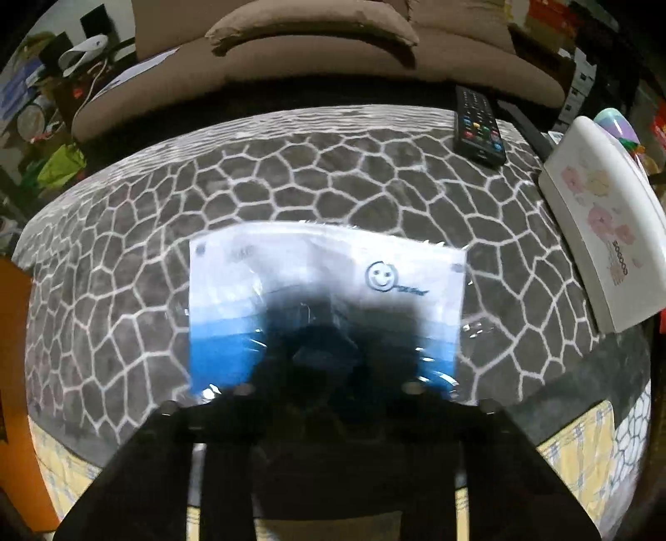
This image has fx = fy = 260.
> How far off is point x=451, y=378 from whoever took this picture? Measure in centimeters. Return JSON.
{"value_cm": 11.5}
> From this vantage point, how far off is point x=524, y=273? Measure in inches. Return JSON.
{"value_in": 5.5}
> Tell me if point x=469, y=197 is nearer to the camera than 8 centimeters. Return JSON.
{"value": false}
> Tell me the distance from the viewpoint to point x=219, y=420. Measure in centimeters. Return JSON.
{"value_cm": 6.4}
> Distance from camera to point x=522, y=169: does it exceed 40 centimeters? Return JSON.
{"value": false}
